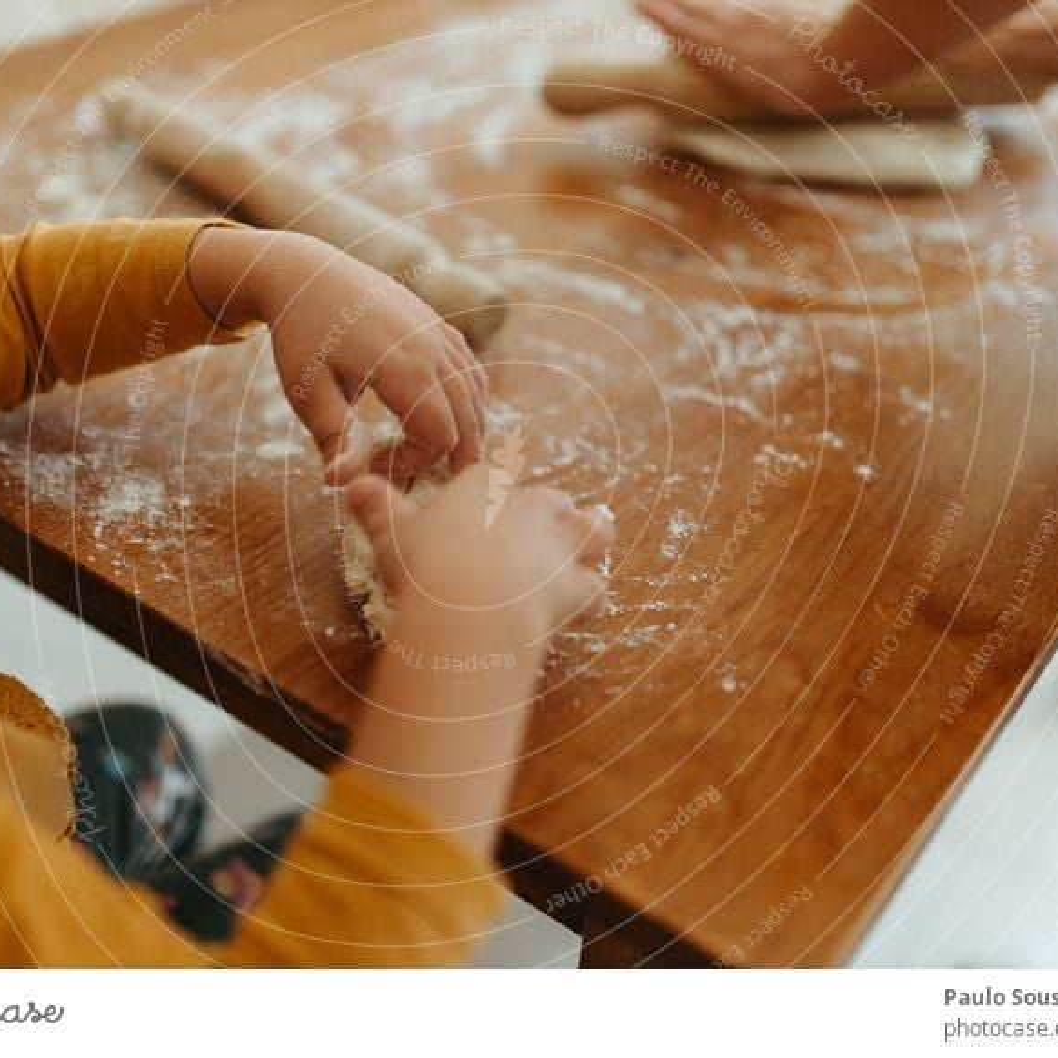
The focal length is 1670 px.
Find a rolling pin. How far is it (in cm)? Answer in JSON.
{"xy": [724, 104], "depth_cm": 105.3}
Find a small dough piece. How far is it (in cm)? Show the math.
Position in the image: (844, 151)
Edges: (673, 140), (982, 159)
Span in pixels = √((982 - 673)² + (159 - 140)²) = 310 px
True span ≈ 19.4 cm
Depth = focal length × true span / span in pixels = 1670 × 19.4 / 310 = 104.5 cm
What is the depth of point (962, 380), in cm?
89.1
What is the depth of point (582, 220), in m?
1.005
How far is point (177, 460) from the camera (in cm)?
81.6
